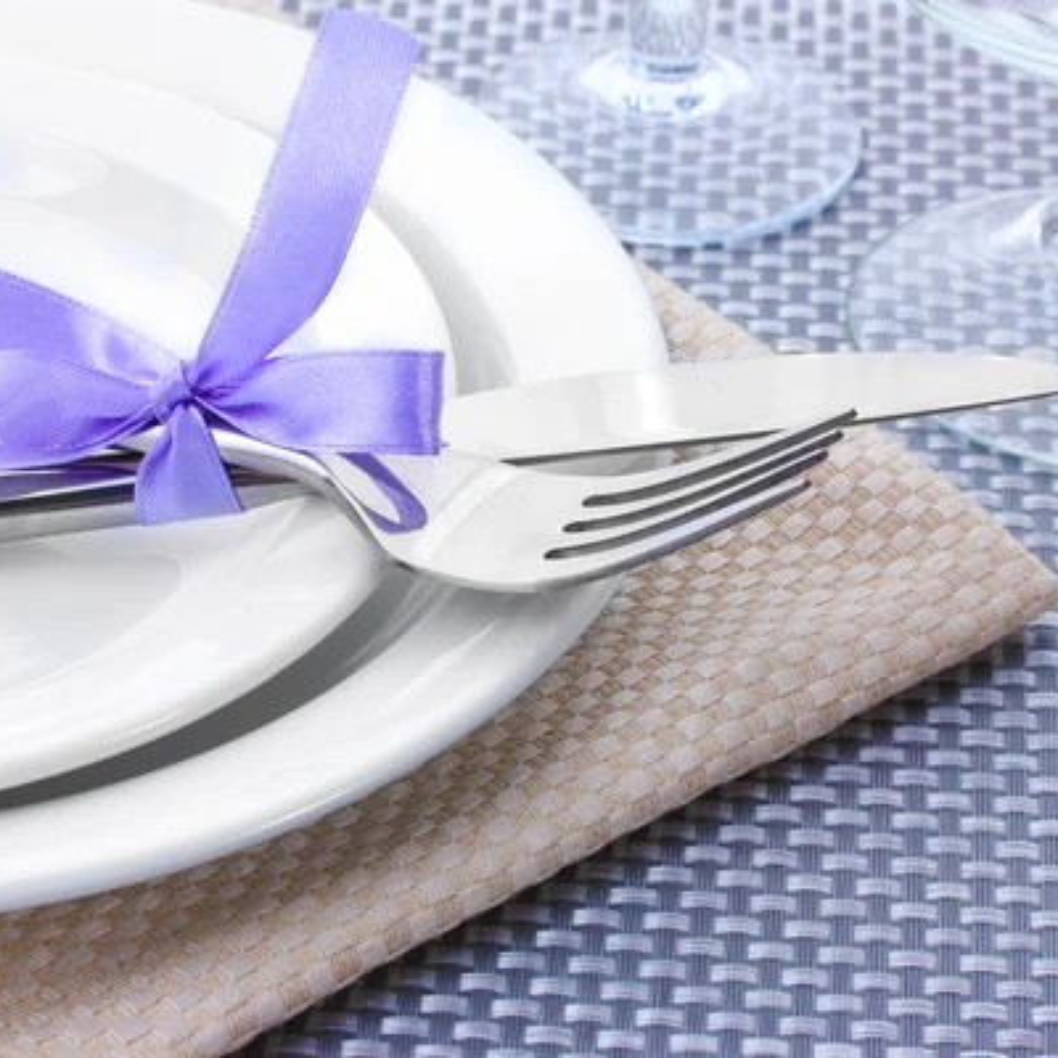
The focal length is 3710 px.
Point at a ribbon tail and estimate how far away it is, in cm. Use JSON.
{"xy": [310, 191], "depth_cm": 53.1}
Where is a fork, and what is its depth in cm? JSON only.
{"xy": [548, 506], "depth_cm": 50.6}
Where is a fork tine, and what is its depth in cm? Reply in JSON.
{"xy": [691, 511], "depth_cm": 50.3}
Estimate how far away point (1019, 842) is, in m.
0.534
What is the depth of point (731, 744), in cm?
52.8
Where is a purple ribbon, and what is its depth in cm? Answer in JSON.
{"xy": [234, 376], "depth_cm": 51.9}
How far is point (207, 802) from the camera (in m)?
0.472
